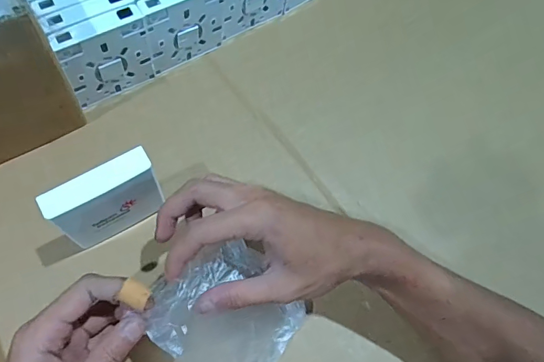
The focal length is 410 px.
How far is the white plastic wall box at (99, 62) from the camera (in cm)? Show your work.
Edges: (69, 82), (146, 52)
True size ≈ 8.2 cm
Apparent size = √((146 - 69)² + (82 - 52)²) = 83 px
Depth = focal length × true size / apparent size = 410 × 8.2 / 83 = 40.5 cm
